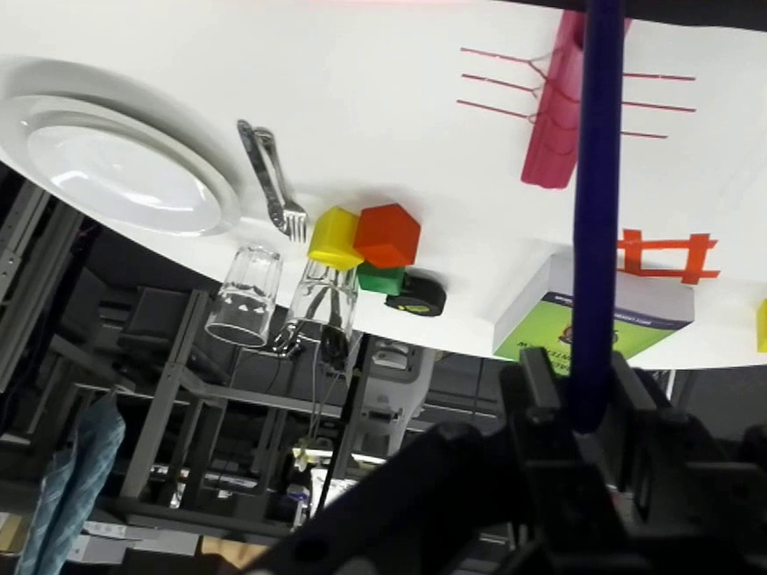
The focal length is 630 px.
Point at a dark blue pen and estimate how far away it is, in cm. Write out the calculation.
Position in the image: (597, 202)
Opposite edges: (574, 215), (618, 217)
Size in the image = sqrt((618 - 574)^2 + (217 - 215)^2) = 44 px
Real size: about 1.0 cm
Distance = focal length * real size / size in the image = 630 * 1.0 / 44 = 14.3 cm
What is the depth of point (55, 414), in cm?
377.1
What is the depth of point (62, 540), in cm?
151.2
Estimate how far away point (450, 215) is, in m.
0.68
